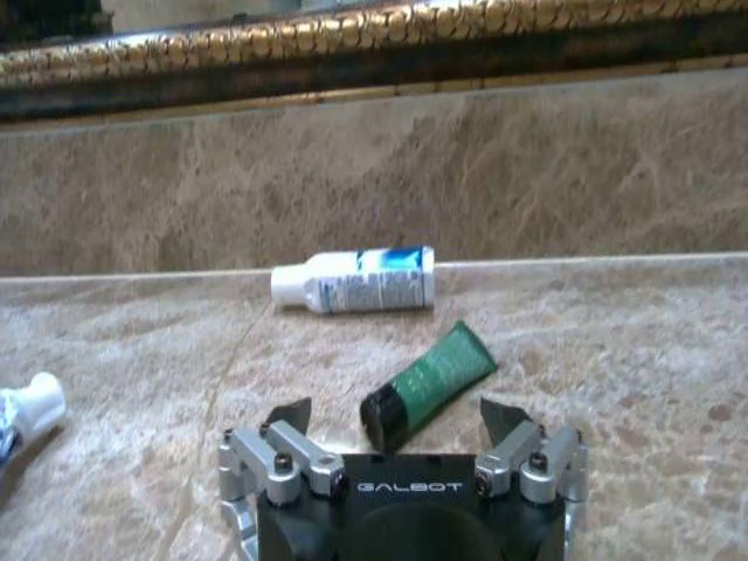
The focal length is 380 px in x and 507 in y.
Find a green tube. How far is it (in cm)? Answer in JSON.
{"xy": [428, 381], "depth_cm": 22.6}
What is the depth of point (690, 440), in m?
0.20
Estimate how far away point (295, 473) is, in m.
0.12
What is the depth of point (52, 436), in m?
0.25
